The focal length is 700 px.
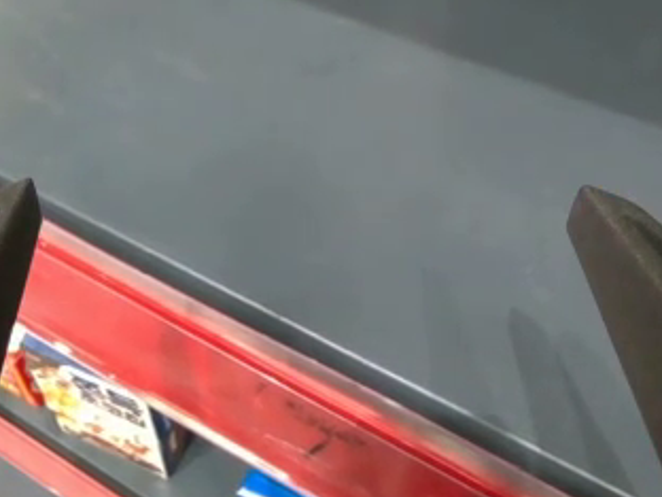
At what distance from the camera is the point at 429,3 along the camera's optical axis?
293mm

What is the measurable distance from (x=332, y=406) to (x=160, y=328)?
0.184 feet

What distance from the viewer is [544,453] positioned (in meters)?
0.185

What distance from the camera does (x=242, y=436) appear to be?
0.211 meters

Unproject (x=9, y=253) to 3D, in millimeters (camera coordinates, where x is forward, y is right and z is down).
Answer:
(100, -48, 1)

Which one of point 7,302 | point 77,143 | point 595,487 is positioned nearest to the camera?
point 7,302

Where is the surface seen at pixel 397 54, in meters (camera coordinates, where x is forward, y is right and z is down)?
(0.272, 0.025, -0.076)

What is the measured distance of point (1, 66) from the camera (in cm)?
25.1

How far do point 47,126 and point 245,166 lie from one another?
0.238 ft

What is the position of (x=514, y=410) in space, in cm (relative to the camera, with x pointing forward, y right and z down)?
(19.0, 4.8, 4.3)

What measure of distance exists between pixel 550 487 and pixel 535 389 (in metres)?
0.026

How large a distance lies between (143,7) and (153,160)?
0.284 ft

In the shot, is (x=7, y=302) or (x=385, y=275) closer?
(x=7, y=302)

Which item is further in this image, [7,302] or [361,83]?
[361,83]

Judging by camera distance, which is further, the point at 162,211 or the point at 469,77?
the point at 469,77

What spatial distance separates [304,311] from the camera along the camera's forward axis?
20.1cm

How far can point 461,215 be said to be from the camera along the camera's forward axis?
8.94 inches

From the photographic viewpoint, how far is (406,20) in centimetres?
28.5

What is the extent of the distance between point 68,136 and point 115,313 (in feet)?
0.223

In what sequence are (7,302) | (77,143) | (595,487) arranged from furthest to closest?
(77,143), (595,487), (7,302)

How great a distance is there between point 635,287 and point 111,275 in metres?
0.148

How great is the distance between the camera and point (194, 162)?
0.231m

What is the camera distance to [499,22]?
0.287 meters
